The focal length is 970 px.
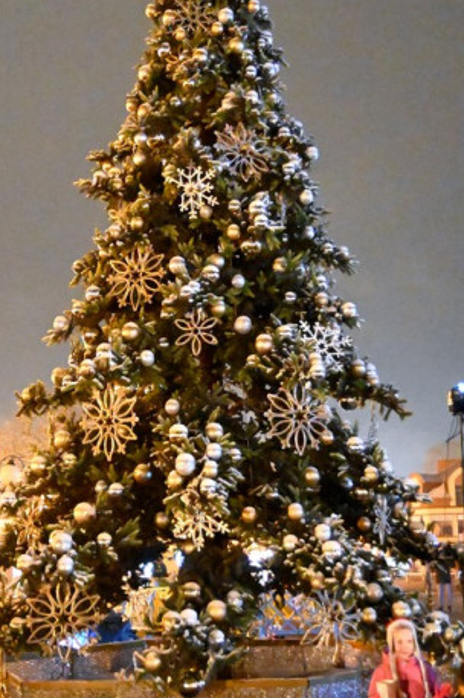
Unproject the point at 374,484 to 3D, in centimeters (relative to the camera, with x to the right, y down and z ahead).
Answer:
(149, 141, 1015)

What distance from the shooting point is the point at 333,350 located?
34.9 feet

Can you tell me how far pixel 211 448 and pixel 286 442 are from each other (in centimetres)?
104

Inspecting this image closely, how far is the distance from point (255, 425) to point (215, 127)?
11.4ft

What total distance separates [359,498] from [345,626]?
143 cm

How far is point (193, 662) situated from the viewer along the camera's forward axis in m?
8.66

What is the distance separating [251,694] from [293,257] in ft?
15.0

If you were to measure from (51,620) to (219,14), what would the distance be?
6979 millimetres

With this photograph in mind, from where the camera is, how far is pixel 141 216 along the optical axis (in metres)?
11.0

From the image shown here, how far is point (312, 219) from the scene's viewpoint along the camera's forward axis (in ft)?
36.8

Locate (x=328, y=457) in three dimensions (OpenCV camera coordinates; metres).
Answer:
(1.03, 1.14, 10.34)

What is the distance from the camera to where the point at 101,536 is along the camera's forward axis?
958cm

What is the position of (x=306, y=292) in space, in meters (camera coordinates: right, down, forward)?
(0.83, -0.64, 10.84)

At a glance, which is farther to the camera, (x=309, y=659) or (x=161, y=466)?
(x=309, y=659)

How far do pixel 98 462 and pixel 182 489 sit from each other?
1.50 m

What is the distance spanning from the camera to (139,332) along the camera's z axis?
10194mm

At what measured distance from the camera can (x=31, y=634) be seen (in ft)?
31.6

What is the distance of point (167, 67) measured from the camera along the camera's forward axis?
38.2ft

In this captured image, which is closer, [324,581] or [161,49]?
[324,581]

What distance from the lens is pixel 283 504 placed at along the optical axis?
9.85m

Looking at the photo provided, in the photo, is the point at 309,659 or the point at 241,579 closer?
the point at 241,579
